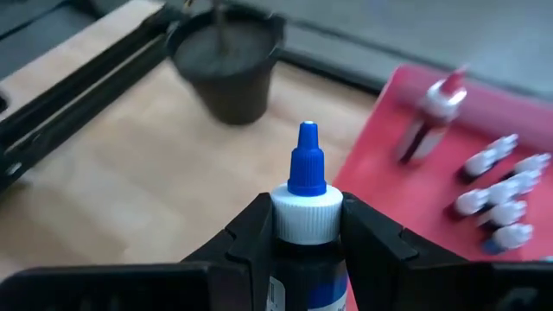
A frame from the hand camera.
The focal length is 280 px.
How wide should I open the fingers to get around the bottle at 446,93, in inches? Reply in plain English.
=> 1.2 inches, roughly.
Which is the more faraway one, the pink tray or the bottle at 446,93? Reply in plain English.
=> I'd go with the pink tray.
